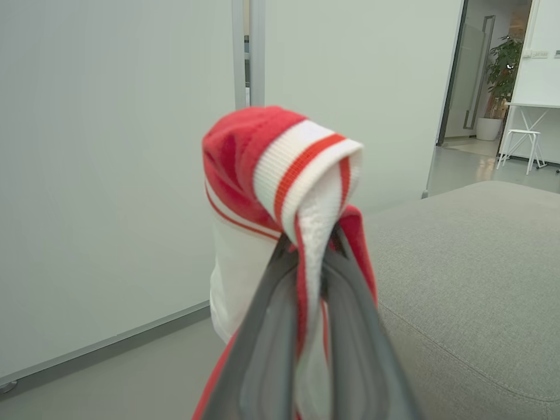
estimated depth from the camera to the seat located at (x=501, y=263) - 0.53 meters
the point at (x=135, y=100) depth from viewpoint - 0.62 meters
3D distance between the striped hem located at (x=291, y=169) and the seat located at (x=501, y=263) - 0.64 meters
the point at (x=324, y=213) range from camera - 0.07 meters
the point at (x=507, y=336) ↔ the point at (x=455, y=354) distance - 0.08 meters
